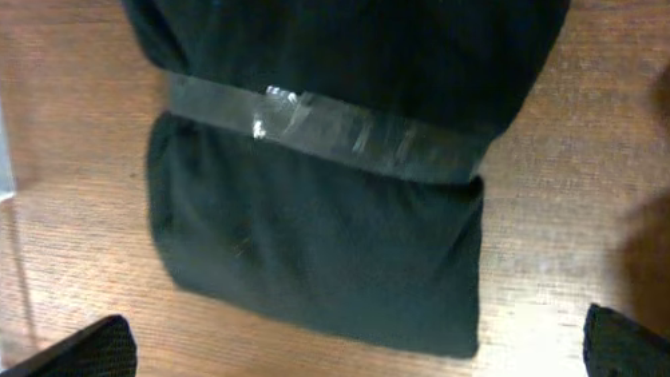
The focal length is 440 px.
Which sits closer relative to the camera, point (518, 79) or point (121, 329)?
point (121, 329)

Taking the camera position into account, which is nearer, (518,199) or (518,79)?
(518,79)

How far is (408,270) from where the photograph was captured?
0.131 m

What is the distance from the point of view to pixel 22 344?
0.732ft

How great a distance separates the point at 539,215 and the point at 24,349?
25.2 cm

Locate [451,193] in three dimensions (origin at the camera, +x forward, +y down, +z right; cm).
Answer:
(12.3, 0.1, 3.3)

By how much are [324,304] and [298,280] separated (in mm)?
12

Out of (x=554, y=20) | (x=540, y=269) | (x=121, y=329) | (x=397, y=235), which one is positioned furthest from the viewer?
(x=540, y=269)

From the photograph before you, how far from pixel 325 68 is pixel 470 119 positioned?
0.041 metres

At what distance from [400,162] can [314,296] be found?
5.4 centimetres

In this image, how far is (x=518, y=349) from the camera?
0.159m

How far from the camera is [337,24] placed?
0.111 m

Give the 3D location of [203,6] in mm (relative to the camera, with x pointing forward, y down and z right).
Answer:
(119, -51, -36)

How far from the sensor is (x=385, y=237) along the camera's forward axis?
0.129 metres

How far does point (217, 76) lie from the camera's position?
0.415 feet

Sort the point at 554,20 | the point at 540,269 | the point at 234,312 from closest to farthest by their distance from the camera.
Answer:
the point at 554,20 < the point at 540,269 < the point at 234,312

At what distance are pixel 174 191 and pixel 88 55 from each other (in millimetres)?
76

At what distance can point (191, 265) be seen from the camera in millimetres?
149

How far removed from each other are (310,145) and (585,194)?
0.090m

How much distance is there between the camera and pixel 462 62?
0.356 ft

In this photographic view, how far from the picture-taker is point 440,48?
4.27 inches

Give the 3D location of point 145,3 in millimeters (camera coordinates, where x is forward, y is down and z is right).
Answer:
(128, -55, -57)

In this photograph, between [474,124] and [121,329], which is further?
[474,124]
